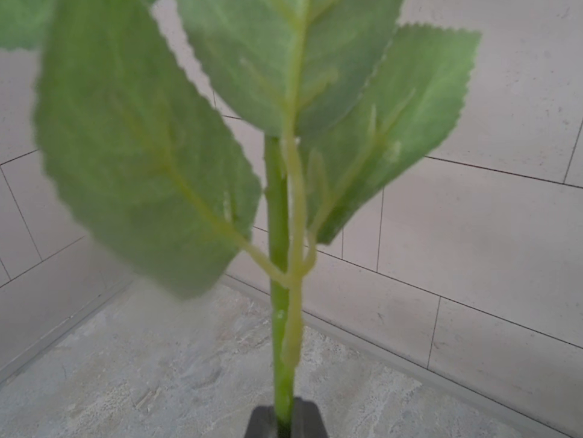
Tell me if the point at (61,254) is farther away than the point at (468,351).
Yes
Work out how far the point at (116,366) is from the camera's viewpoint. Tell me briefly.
432 mm.
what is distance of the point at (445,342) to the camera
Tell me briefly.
Approximately 383 mm.
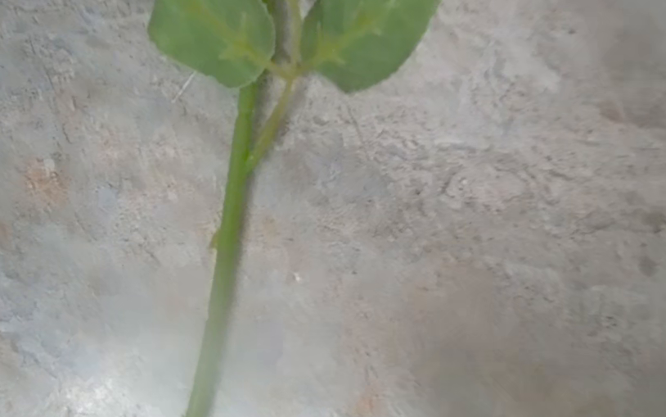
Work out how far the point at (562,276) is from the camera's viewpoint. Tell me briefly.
168 mm.
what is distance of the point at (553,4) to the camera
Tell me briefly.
Approximately 177 mm.
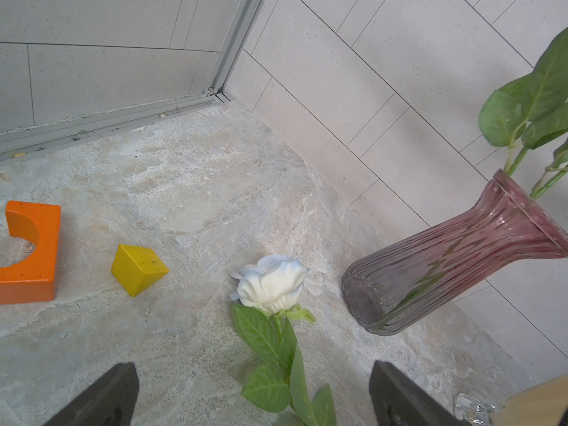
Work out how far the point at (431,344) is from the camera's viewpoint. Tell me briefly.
418 mm.
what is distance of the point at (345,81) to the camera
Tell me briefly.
Approximately 511 mm.
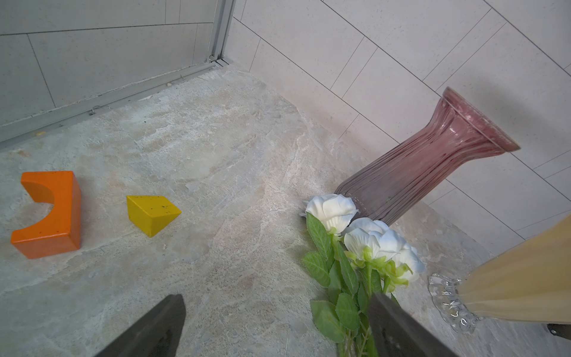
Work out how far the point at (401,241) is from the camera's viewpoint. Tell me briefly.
283 mm.
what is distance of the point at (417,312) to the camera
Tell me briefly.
Approximately 300 mm.
